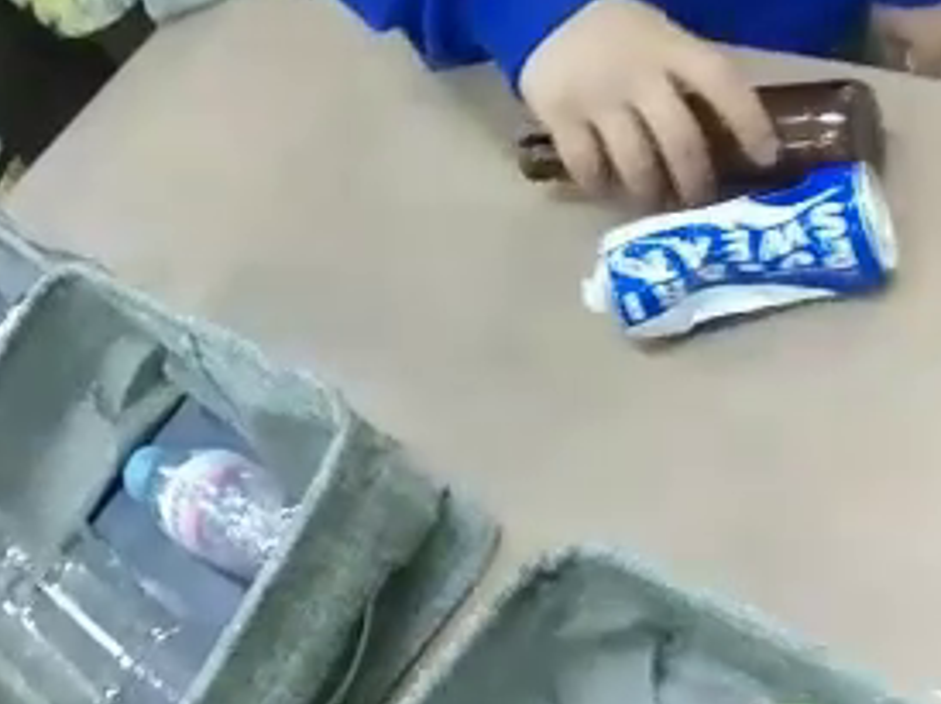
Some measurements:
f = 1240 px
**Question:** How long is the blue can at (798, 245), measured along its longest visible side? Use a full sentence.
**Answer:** The estimate for the length of the blue can at (798, 245) is 143mm.

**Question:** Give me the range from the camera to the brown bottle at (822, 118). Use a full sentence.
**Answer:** The camera sees the brown bottle at (822, 118) at a depth of 533mm.

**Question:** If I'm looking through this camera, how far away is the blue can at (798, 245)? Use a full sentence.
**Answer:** The image puts the blue can at (798, 245) at a depth of 513mm.

